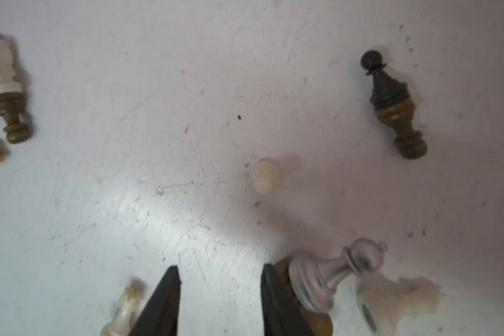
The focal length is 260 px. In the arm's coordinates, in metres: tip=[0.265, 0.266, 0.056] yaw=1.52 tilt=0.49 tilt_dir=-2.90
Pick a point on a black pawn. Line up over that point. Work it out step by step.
Black pawn: pixel (388, 101)
Where the gripper would land: (237, 229)
Offset right in the picture ≈ 0.070 m
Offset up in the picture ≈ 0.064 m
Picture right, in the arm's axes = (cos(yaw), sin(yaw)) = (cos(1.52), sin(1.52)) = (0.051, 0.999)
Picture up, in the arm's axes = (-sin(yaw), cos(yaw)) = (-0.999, 0.051)
Move = offset right × picture right + offset up × picture up = 0.070 × (0.051, 0.999) + 0.064 × (-0.999, 0.051) = (-0.060, 0.073) m
New position = tip + move = (0.265, 0.266) + (-0.060, 0.073) = (0.205, 0.339) m
Distance to move = √((-0.060)² + 0.073²) = 0.094 m
Lined up already (within 0.02 m)? 0.094 ≥ 0.02, so no
